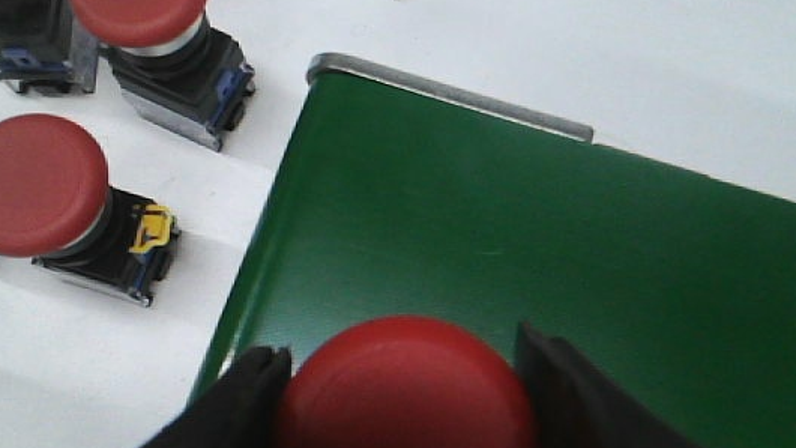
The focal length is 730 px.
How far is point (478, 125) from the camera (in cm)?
19.9
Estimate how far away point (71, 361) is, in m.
0.25
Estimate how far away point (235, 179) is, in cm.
26.6
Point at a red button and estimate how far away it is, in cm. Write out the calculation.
Pixel: (29, 185)
Edge pixels: (30, 115), (30, 256)
Span in the image = 256 − 115 = 141 px
True span ≈ 3.7 cm
Distance from the camera = focal length × true span / span in the image = 730 × 3.7 / 141 = 19.2 cm
